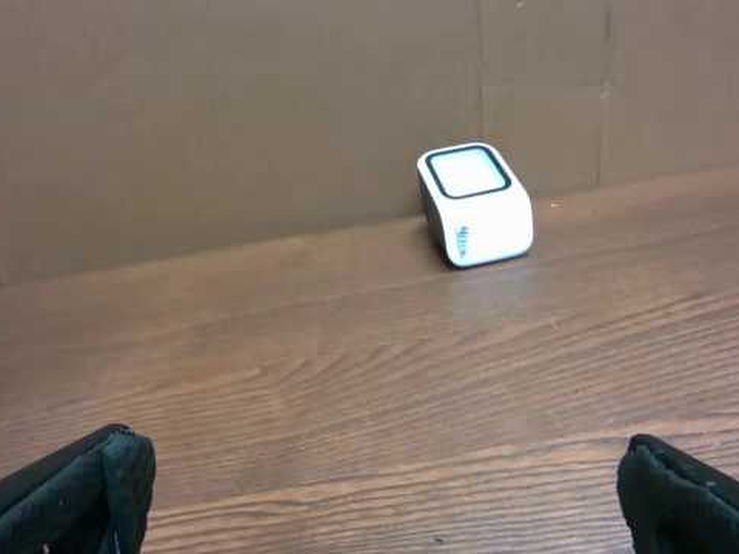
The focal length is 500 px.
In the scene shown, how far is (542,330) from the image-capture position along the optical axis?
1.277 feet

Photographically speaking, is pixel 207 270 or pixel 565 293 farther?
pixel 207 270

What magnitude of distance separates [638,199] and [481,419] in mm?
389

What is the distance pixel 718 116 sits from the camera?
59.1cm

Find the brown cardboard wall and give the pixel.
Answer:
(196, 123)

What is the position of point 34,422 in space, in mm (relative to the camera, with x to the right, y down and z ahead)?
(-260, 113, 390)

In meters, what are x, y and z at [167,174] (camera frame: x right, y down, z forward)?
(-0.240, -0.122, 0.598)

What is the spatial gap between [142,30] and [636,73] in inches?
21.37

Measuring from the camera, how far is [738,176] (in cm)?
57.9

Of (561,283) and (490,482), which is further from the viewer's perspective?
(561,283)

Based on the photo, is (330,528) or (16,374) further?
(16,374)

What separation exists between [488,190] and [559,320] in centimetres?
15.0

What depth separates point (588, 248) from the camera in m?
0.488

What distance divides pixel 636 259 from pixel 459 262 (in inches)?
6.43

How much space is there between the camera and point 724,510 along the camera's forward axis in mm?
66

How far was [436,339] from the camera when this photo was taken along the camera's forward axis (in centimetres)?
40.0

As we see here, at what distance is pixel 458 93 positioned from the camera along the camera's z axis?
56.2cm

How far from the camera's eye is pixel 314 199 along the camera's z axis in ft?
2.033
